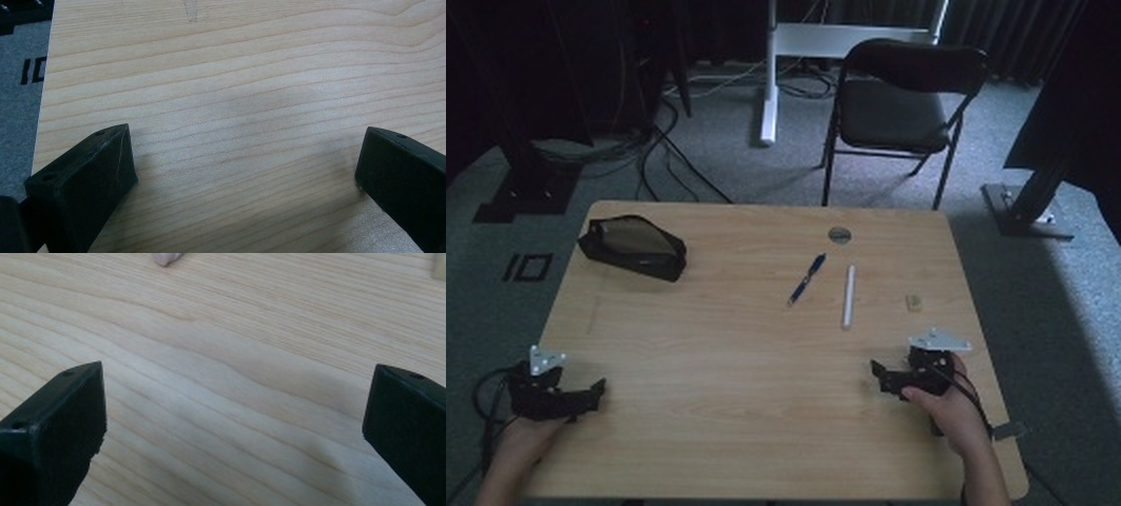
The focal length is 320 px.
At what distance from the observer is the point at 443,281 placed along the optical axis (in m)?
0.157

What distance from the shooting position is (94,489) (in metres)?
0.111

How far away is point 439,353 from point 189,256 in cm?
12.5

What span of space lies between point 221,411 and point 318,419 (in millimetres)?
37

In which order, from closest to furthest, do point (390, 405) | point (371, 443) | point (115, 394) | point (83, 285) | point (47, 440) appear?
point (47, 440)
point (390, 405)
point (371, 443)
point (115, 394)
point (83, 285)

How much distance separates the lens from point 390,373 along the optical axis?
8.6cm

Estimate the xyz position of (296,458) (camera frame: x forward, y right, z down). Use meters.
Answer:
(0.117, 0.026, 0.028)

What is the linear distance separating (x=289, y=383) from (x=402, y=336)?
0.056 meters

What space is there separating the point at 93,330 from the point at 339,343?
4.36 inches

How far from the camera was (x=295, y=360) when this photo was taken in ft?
0.448

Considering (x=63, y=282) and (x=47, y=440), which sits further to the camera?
(x=63, y=282)

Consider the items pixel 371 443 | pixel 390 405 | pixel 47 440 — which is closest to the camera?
pixel 47 440

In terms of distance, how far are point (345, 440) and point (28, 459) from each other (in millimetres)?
102

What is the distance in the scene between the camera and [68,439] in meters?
0.071

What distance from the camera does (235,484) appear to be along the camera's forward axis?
0.112m

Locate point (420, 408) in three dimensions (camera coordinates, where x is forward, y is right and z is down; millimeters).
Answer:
(77, 46, 7)

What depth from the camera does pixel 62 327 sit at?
146mm

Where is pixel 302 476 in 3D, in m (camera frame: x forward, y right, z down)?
(0.114, 0.027, 0.033)

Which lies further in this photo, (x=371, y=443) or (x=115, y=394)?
(x=115, y=394)

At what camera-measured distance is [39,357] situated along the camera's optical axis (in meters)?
0.138

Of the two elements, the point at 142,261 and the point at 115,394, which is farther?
the point at 142,261

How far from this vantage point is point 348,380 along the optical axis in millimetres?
132
